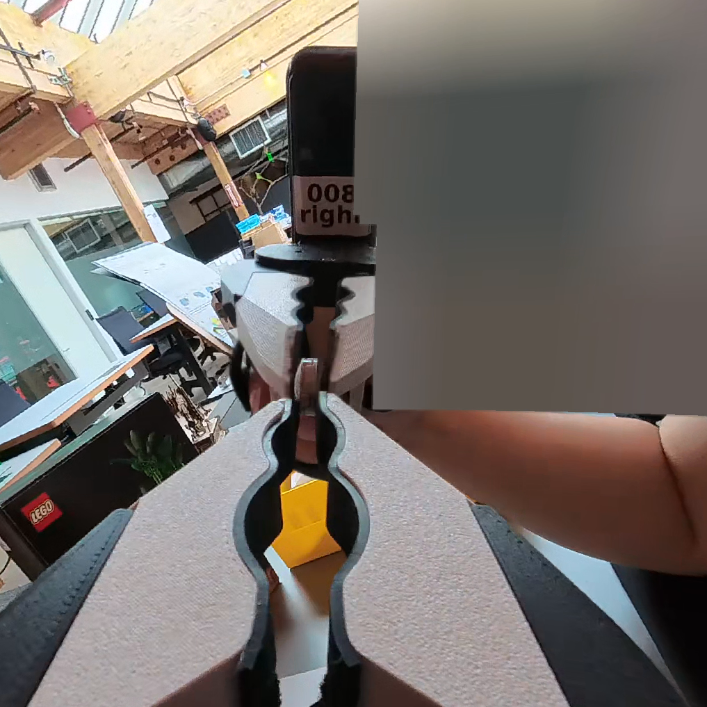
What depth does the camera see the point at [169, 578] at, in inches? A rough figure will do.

Roughly 3in

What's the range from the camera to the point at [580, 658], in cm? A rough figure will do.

Roughly 7cm

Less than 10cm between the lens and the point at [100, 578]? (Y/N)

Y

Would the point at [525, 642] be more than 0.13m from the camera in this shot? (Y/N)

N

